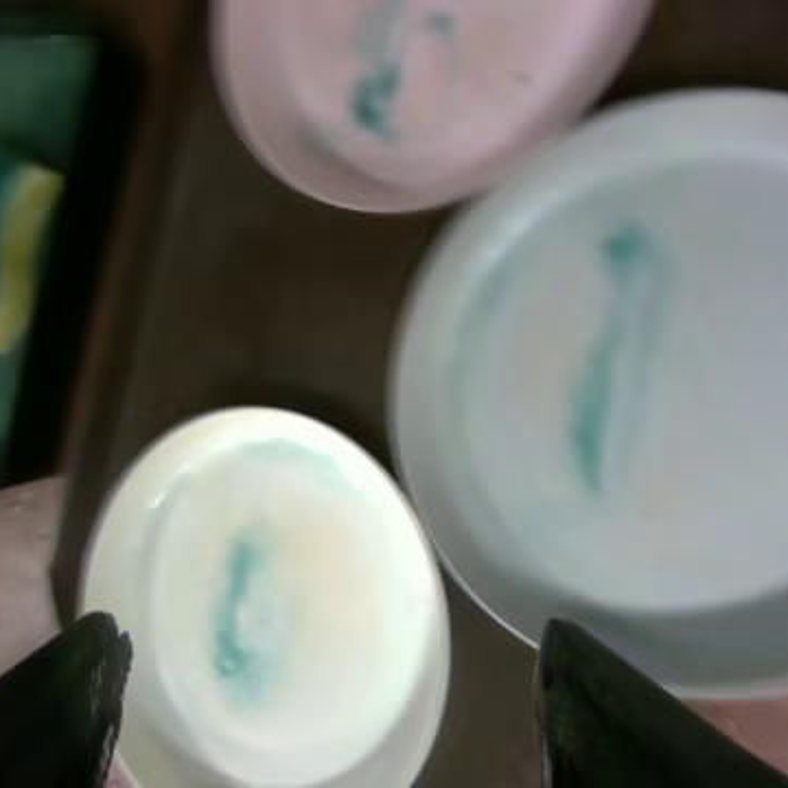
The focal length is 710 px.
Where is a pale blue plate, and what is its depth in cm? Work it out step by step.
Position in the image: (725, 375)
Opposite edges: (709, 90), (709, 699)
Apparent span = 699 − 90 = 609 px
True span ≈ 19.4 cm
Depth = focal length × true span / apparent span = 710 × 19.4 / 609 = 22.6 cm
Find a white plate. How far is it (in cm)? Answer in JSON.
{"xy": [263, 592], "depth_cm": 32.9}
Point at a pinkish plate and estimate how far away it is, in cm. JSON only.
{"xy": [419, 88], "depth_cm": 30.0}
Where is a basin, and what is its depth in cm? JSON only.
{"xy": [31, 93], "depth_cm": 43.9}
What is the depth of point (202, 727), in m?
0.33
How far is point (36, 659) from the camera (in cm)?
7.7
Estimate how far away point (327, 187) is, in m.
0.32
